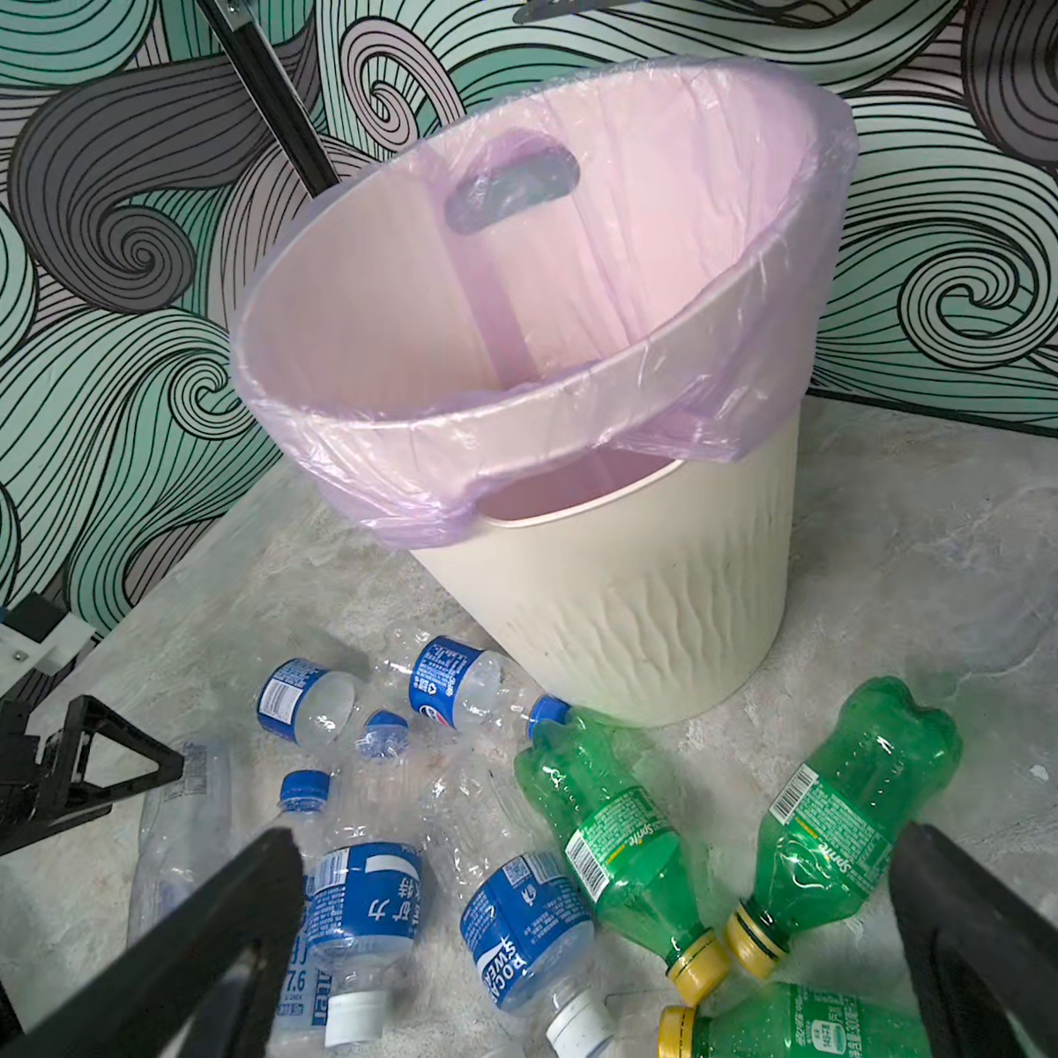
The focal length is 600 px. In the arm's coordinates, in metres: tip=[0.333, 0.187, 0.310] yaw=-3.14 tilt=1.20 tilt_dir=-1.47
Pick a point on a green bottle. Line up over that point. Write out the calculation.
Green bottle: at (890, 755)
Going straight down, the gripper lands at: (724, 1004)
Gap right in the picture ~ 0.102 m
Gap up in the picture ~ 0.093 m
Picture right, in the arm's axes = (cos(yaw), sin(yaw)) = (cos(-3.14), sin(-3.14)) = (-1.000, -0.002)
Picture up, in the arm's axes = (-sin(yaw), cos(yaw)) = (0.002, -1.000)
Move = gap right * picture right + gap up * picture up = 0.102 * (-1.000, -0.002) + 0.093 * (0.002, -1.000) = (-0.102, -0.093) m
Target = tip + move = (0.333, 0.187) + (-0.102, -0.093) = (0.231, 0.094) m
Length of the move = sqrt((-0.102)**2 + (-0.093)**2) = 0.138 m
Lined up before moving (within 0.02 m)? 0.138 >= 0.02, so no
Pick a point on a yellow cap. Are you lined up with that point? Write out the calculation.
Yellow cap: at (702, 967)
Going straight down, the gripper lands at: (724, 1004)
Gap right in the picture ~ -0.008 m
Gap up in the picture ~ 0.013 m
Picture right, in the arm's axes = (cos(yaw), sin(yaw)) = (cos(-3.14), sin(-3.14)) = (-1.000, -0.002)
Picture up, in the arm's axes = (-sin(yaw), cos(yaw)) = (0.002, -1.000)
Move = gap right * picture right + gap up * picture up = -0.008 * (-1.000, -0.002) + 0.013 * (0.002, -1.000) = (0.008, -0.013) m
Target = tip + move = (0.333, 0.187) + (0.008, -0.013) = (0.341, 0.174) m
Length of the move = sqrt(0.008**2 + (-0.013)**2) = 0.015 m
Lined up (within 0.02 m)? 0.015 < 0.02, so yes
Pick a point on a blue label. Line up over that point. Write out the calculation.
Blue label: at (525, 905)
Going straight down, the gripper lands at: (724, 1004)
Gap right in the picture ~ -0.096 m
Gap up in the picture ~ 0.040 m
Picture right, in the arm's axes = (cos(yaw), sin(yaw)) = (cos(-3.14), sin(-3.14)) = (-1.000, -0.002)
Picture up, in the arm's axes = (-sin(yaw), cos(yaw)) = (0.002, -1.000)
Move = gap right * picture right + gap up * picture up = -0.096 * (-1.000, -0.002) + 0.040 * (0.002, -1.000) = (0.096, -0.040) m
Target = tip + move = (0.333, 0.187) + (0.096, -0.040) = (0.429, 0.147) m
Length of the move = sqrt(0.096**2 + (-0.040)**2) = 0.104 m
Lined up before moving (within 0.02 m)? 0.104 >= 0.02, so no
